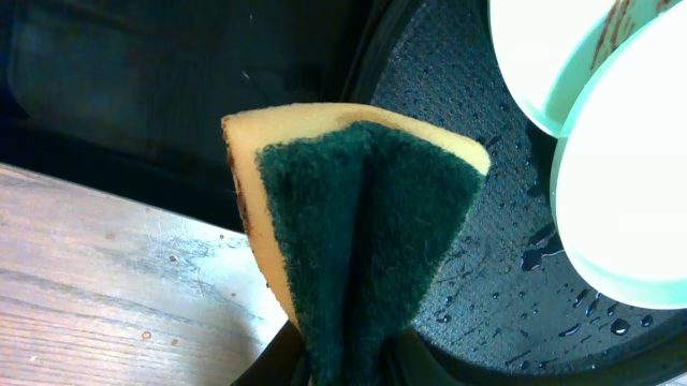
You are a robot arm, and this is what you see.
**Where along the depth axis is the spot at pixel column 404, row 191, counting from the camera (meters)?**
0.061

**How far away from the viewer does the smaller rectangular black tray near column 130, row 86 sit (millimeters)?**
187

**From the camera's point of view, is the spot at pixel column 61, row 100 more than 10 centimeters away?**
yes

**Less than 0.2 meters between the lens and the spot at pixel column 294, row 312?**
yes

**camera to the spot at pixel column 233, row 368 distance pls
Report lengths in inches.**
9.9

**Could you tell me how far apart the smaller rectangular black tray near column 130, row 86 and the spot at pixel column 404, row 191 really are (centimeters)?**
18.8

